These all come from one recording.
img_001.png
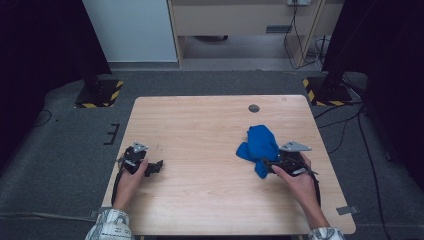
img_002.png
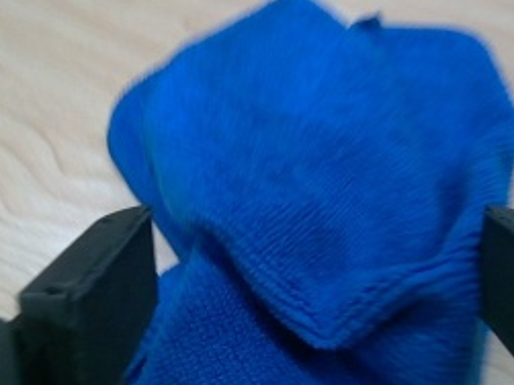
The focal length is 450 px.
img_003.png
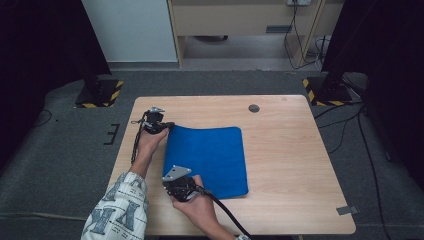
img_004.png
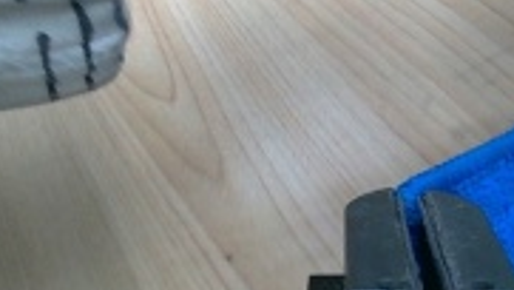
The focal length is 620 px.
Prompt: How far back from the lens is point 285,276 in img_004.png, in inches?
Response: around 6.6 in

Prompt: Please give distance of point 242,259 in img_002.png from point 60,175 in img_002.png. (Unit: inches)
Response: around 4.6 in

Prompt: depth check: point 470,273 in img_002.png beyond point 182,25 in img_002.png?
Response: no

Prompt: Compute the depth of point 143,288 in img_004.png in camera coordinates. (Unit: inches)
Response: around 6.8 in

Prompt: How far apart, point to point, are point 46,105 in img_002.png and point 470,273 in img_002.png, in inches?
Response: around 7.7 in

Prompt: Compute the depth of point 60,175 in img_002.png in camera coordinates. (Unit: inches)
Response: around 7.4 in

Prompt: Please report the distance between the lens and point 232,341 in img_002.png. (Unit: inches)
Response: around 3.8 in

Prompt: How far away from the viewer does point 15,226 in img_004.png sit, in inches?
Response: around 7.7 in

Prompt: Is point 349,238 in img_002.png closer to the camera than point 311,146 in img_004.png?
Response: yes

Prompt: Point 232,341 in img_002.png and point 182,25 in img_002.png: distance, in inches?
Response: around 7.7 in

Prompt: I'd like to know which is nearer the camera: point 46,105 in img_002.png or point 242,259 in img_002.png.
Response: point 242,259 in img_002.png

